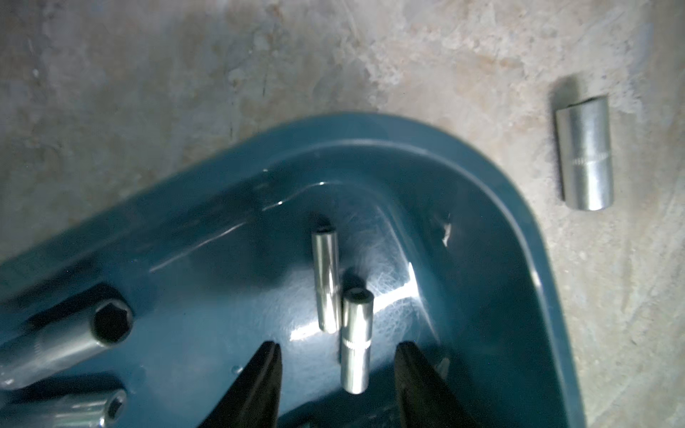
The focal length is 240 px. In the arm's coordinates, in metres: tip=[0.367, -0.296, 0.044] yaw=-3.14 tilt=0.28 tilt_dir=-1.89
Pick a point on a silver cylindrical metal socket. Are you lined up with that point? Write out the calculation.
Silver cylindrical metal socket: pixel (358, 297)
Where the gripper would land: (334, 313)
Gap right in the image ≈ 0.012 m
Gap up in the image ≈ 0.008 m
Image right, in the arm's axes = (cos(yaw), sin(yaw)) = (cos(-3.14), sin(-3.14)) = (-1.000, -0.002)
Image up, in the arm's axes = (-sin(yaw), cos(yaw)) = (0.002, -1.000)
Move = gap right × image right + gap up × image up = 0.012 × (-1.000, -0.002) + 0.008 × (0.002, -1.000) = (-0.012, -0.008) m
New position = tip + move = (0.367, -0.296) + (-0.012, -0.008) = (0.355, -0.304) m
Distance to move = √((-0.012)² + (-0.008)²) = 0.014 m
Lined up (within 0.02 m)? 0.014 < 0.02, so yes
